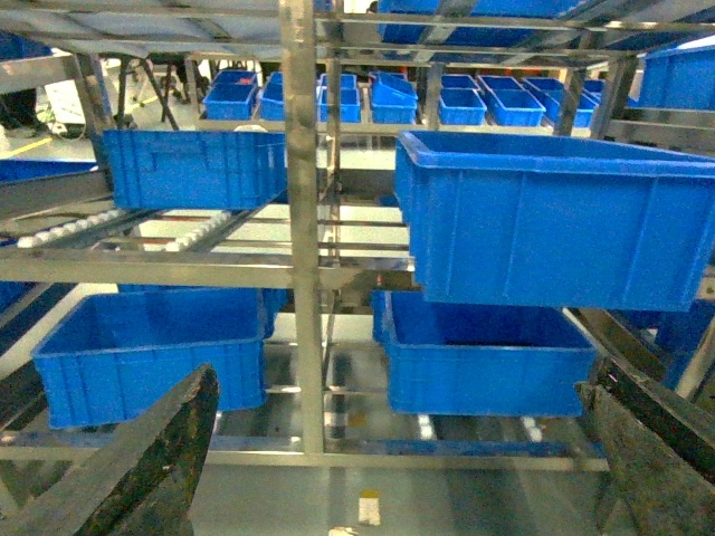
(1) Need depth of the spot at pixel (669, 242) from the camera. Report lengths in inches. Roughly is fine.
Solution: 20
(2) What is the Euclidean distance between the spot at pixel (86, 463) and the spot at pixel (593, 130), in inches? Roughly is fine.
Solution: 54
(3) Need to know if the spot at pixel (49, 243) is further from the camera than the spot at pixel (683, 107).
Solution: no
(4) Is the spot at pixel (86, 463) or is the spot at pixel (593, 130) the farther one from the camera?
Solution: spot at pixel (593, 130)
